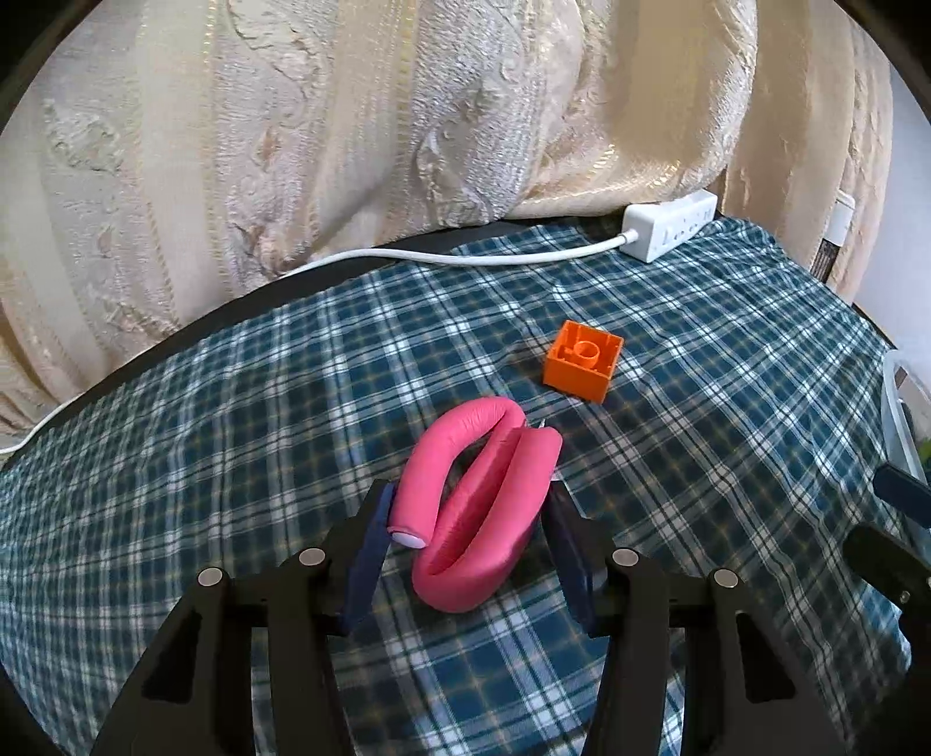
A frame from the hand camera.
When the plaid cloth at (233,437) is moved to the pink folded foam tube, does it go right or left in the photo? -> right
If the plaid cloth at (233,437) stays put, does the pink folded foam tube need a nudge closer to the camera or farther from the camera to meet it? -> farther
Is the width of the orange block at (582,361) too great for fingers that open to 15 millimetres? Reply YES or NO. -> YES
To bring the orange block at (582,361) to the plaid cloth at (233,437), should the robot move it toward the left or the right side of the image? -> left
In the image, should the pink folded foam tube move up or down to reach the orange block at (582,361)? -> up
